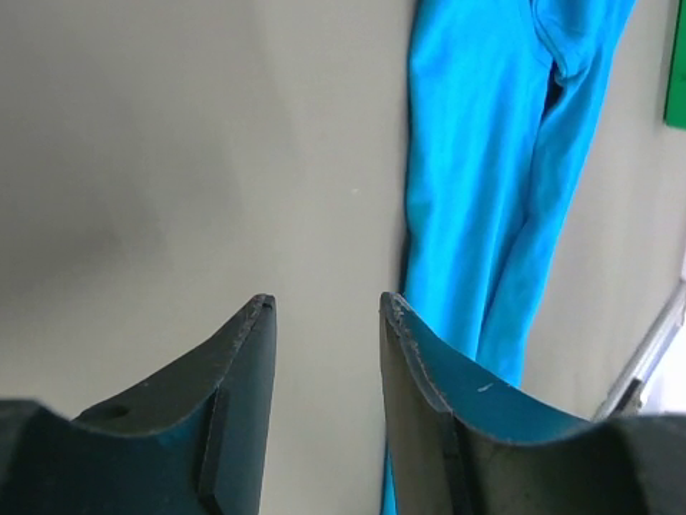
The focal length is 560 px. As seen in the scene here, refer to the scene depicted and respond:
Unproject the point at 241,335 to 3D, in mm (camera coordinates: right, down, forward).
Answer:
(-20, 15, 110)

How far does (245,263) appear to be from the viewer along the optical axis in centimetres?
19.1

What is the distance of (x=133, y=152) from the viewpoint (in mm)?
149

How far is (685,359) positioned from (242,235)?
964mm

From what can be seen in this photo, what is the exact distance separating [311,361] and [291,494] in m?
0.07

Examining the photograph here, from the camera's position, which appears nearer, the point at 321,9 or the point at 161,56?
the point at 161,56

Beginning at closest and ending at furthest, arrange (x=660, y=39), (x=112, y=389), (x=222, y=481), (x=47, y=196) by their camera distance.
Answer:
(x=222, y=481) → (x=47, y=196) → (x=112, y=389) → (x=660, y=39)

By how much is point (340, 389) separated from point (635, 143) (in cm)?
36.8

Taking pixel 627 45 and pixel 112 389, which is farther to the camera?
pixel 627 45

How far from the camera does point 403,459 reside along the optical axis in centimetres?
9.5

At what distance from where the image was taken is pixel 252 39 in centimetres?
16.6

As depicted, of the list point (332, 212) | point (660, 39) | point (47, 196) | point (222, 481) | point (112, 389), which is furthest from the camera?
point (660, 39)

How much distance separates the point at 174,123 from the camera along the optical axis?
15.5 centimetres

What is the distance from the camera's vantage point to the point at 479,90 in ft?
0.84

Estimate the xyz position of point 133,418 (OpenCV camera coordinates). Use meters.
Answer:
(-0.026, 0.020, 0.070)

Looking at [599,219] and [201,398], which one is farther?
[599,219]

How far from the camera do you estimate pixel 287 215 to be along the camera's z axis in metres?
0.20

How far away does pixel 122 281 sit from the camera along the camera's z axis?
0.16 metres

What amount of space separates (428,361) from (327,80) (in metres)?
0.13

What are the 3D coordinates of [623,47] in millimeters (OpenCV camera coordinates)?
(201, -150, 398)

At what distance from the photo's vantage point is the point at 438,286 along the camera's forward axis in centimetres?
27.8

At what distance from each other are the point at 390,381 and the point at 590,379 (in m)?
0.54

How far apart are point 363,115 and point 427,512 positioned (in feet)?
0.54
